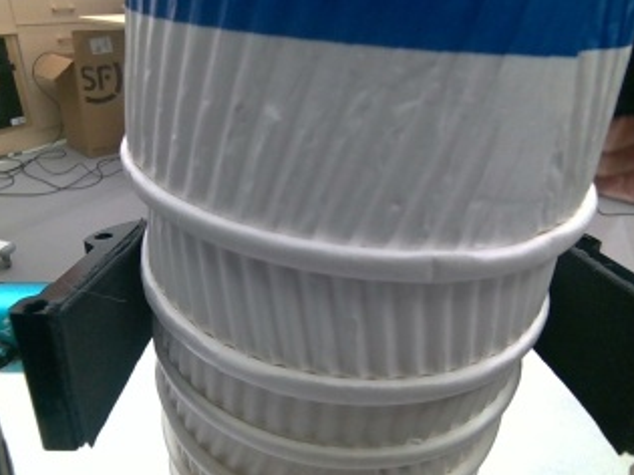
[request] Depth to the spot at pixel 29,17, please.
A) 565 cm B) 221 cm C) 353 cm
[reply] B
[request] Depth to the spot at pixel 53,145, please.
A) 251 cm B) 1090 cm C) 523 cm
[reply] A
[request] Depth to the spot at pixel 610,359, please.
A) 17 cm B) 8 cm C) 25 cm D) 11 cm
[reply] B
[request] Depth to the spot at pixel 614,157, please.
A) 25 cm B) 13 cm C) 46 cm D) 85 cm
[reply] A
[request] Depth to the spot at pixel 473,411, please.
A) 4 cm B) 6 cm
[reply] B
